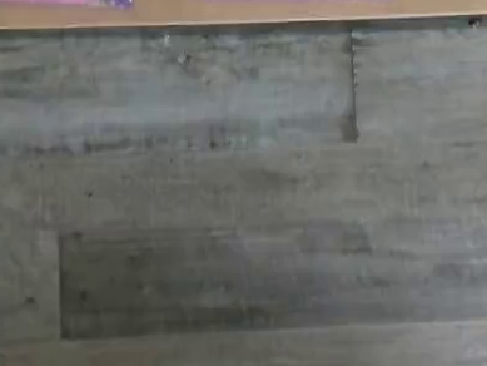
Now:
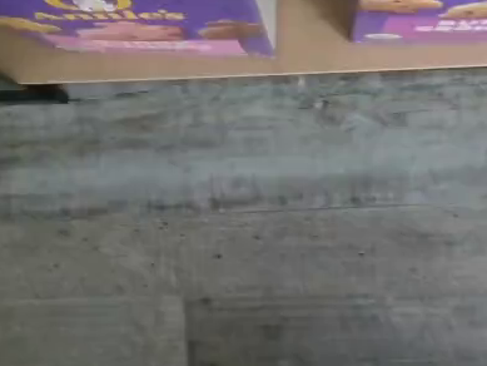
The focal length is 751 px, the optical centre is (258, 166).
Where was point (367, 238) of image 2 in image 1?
[223, 178]
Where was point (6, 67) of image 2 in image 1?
out of view
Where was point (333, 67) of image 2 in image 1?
[184, 19]
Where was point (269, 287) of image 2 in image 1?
[136, 222]
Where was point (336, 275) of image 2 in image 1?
[195, 210]
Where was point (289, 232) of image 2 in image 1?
[154, 172]
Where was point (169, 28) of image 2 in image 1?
out of view
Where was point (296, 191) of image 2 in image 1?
[160, 136]
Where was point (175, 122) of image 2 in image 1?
[52, 74]
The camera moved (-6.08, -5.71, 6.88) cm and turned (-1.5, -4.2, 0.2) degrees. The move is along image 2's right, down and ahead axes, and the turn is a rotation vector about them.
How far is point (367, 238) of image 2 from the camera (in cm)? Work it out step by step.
Match in image 1: (223, 178)
Lens distortion: small
With the camera's turn undone = (223, 178) rotated by (1.5, 4.2, -0.2) degrees = (278, 158)
Shift in x = 278 - 367 = -89 px
Pixels from centre = 278 - 258 = 20 px
Depth = (focal length · move right - pixels from centre · move ahead) / shift = (751 · (-6.08) - 20 · 6.88) / (-89) = (-4566.08 - 137.6) / (-89) = -4703.68 / (-89) = 52.9 cm
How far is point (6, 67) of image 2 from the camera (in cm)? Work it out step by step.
Match in image 1: out of view, so can't triangulate
Estimated depth ≈ 48.3 cm
